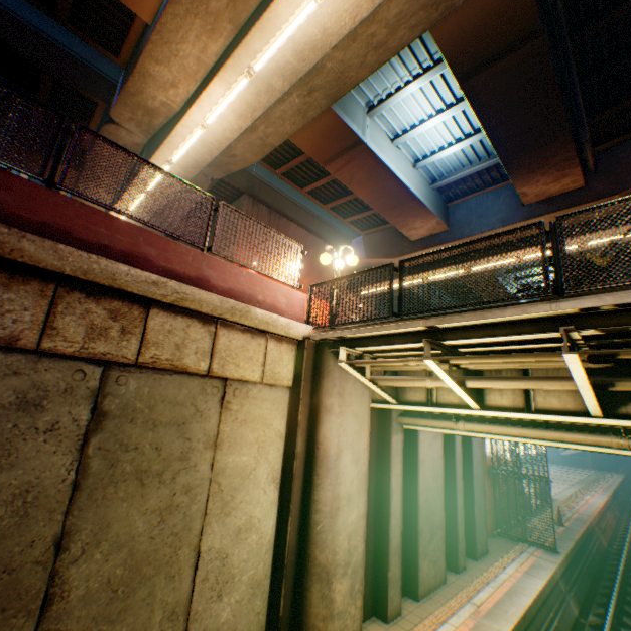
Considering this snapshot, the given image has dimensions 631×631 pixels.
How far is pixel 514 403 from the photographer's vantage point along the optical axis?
6161mm

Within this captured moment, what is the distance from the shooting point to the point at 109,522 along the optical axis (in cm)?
447

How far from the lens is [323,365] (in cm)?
717

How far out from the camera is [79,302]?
452cm

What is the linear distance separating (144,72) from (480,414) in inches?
480

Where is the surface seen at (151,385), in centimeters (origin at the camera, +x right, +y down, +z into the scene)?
(-260, 111, 509)

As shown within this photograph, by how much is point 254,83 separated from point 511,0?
20.7 ft

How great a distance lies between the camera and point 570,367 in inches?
167

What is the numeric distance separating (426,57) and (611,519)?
2956 centimetres

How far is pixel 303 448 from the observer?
22.2 feet

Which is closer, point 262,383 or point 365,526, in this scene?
point 262,383

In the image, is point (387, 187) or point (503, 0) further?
point (387, 187)

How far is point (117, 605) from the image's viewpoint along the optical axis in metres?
4.41

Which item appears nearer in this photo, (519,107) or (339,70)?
(339,70)

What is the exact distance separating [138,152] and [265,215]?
668cm

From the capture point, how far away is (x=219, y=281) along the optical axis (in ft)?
21.0

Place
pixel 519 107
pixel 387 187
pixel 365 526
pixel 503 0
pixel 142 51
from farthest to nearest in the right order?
1. pixel 387 187
2. pixel 519 107
3. pixel 142 51
4. pixel 503 0
5. pixel 365 526

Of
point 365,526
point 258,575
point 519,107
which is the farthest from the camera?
point 519,107

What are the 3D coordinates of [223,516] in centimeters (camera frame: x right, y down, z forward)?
(-163, 356, 568)

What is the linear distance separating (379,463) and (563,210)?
41.8 ft

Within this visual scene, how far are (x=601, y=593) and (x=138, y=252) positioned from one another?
1878 centimetres

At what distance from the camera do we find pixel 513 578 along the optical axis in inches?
388

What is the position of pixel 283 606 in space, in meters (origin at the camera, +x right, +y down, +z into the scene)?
(-0.59, 5.36, 5.92)
